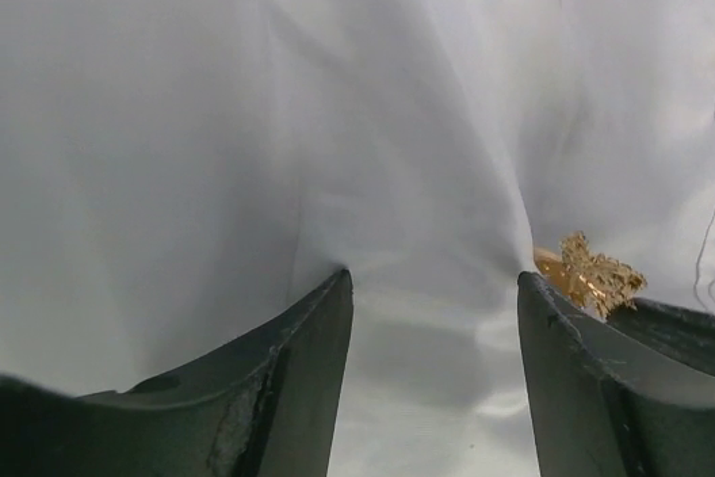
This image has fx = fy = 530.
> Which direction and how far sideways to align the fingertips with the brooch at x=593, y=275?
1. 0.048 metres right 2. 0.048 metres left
1
